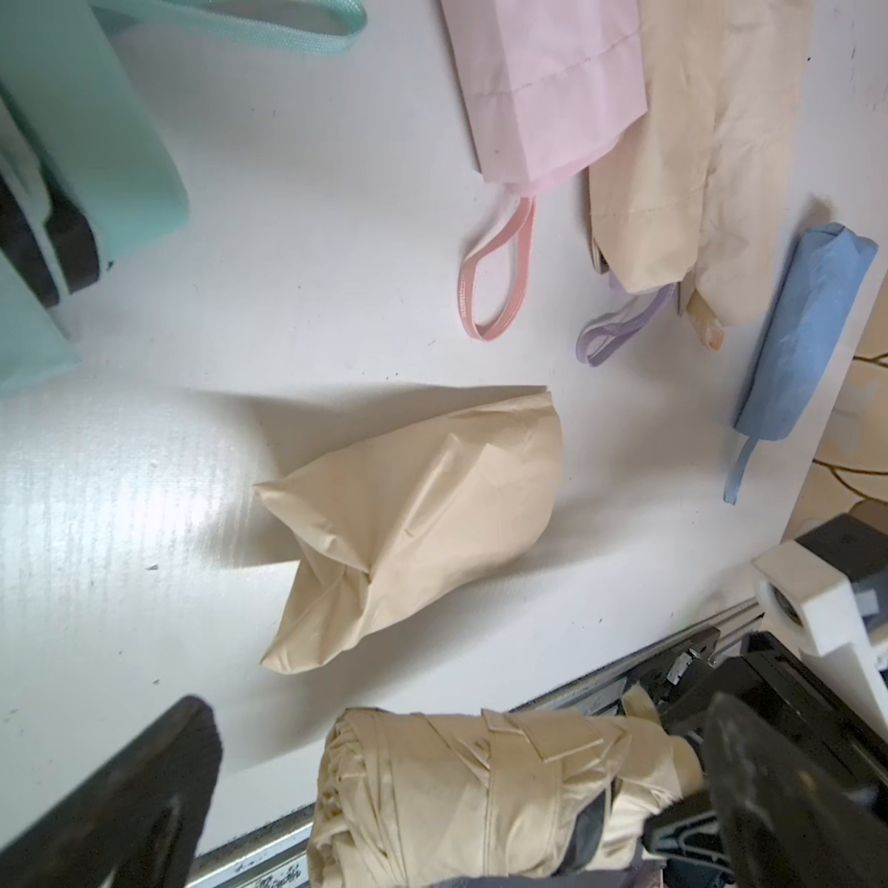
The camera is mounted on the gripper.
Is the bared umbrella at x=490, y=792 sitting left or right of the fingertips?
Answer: right
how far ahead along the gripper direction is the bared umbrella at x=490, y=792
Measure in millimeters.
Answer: 48
